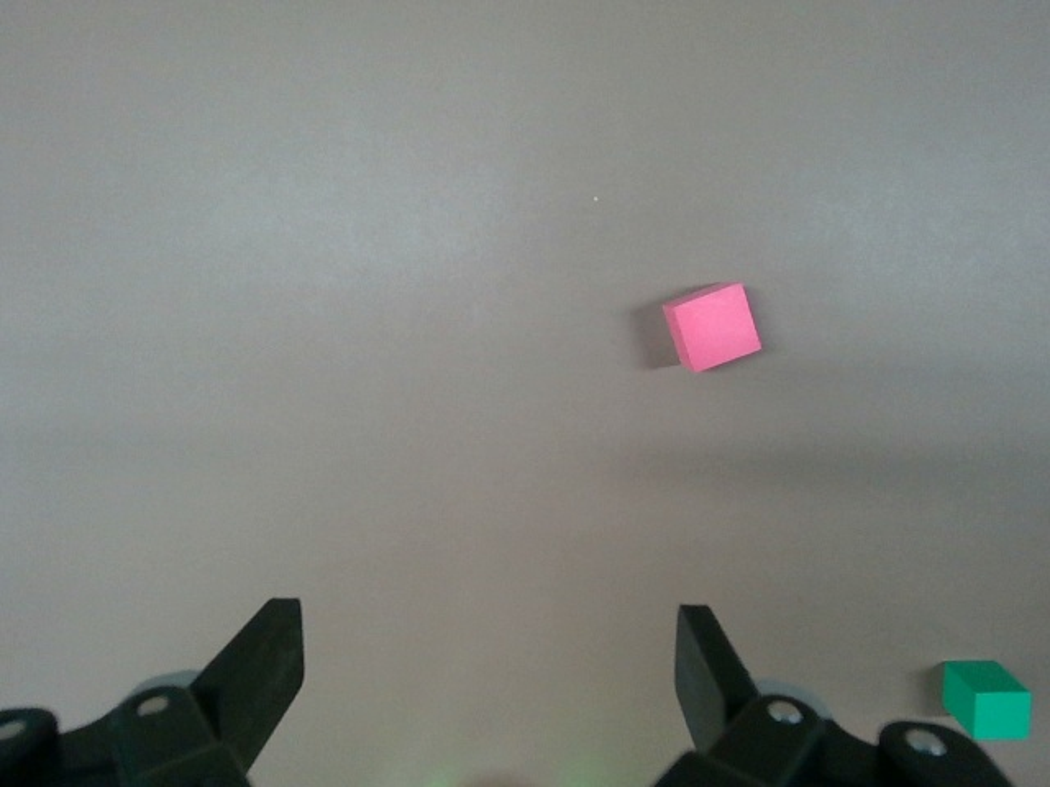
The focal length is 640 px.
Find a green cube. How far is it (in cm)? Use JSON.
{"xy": [986, 697], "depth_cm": 59.3}
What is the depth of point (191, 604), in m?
0.67
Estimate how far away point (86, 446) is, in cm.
64.4
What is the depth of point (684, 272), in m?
0.58
